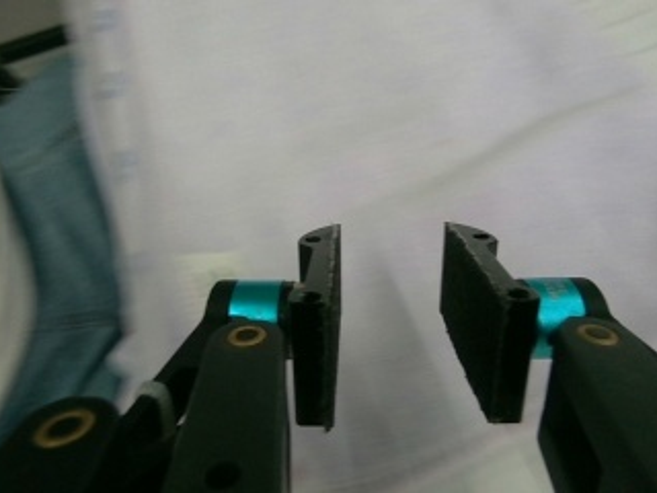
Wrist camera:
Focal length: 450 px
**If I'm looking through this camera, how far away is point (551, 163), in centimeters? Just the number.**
16.2

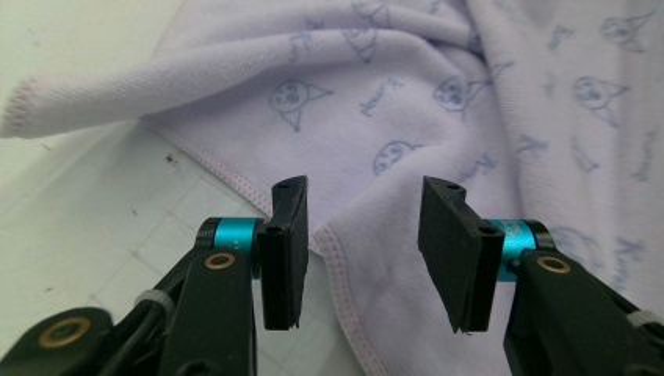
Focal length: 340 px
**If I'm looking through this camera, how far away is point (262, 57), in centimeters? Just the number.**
14.8

